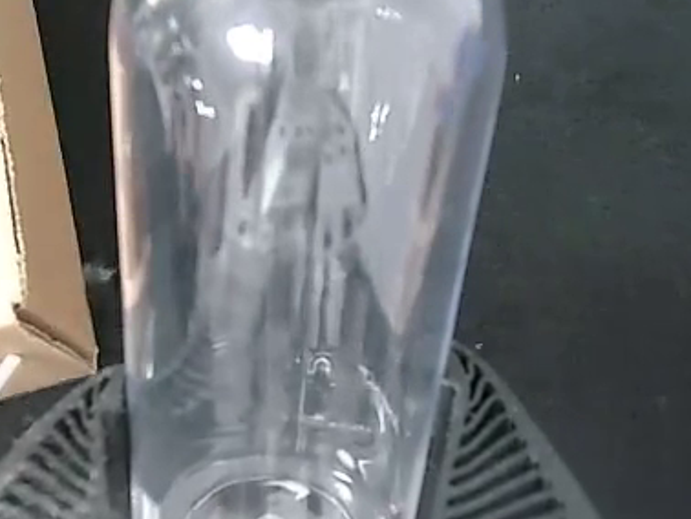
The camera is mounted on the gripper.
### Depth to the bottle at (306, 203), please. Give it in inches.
4.7 in

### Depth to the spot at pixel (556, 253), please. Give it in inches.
9.1 in

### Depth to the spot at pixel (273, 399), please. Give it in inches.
5.3 in

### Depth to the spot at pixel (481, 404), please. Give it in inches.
5.9 in

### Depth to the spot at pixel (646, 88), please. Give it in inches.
9.6 in

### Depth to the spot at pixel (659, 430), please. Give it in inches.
8.4 in

